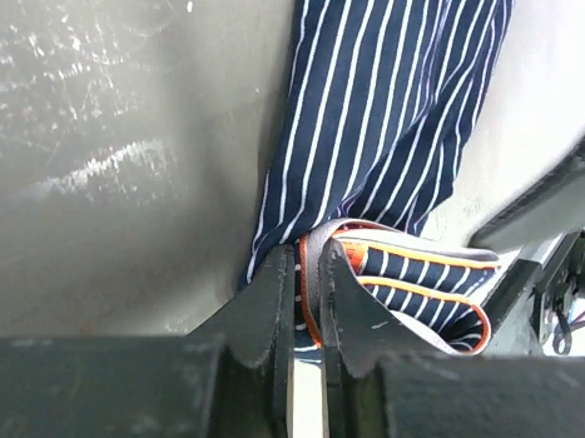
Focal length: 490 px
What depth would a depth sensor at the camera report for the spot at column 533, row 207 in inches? 6.3 inches
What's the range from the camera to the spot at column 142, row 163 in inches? 4.6 inches
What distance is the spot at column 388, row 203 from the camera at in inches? 6.9 inches
